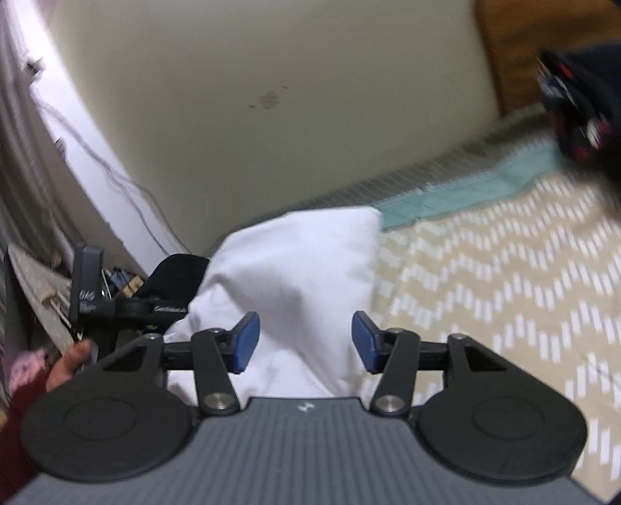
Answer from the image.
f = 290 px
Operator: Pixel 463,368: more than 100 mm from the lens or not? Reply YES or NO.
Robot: NO
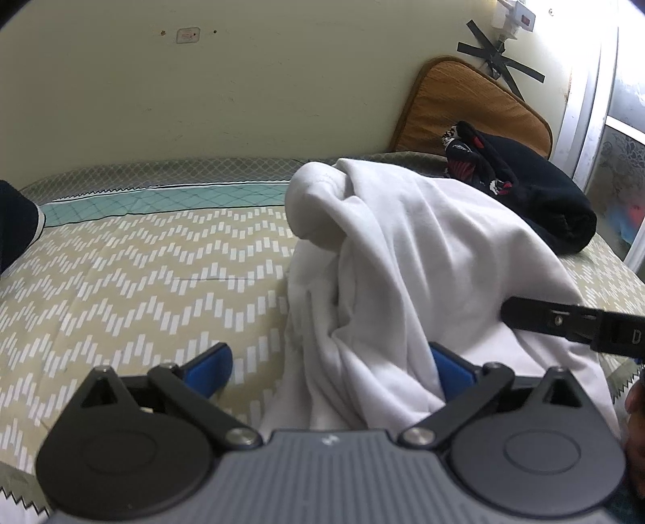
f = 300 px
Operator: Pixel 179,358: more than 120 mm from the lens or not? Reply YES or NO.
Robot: YES
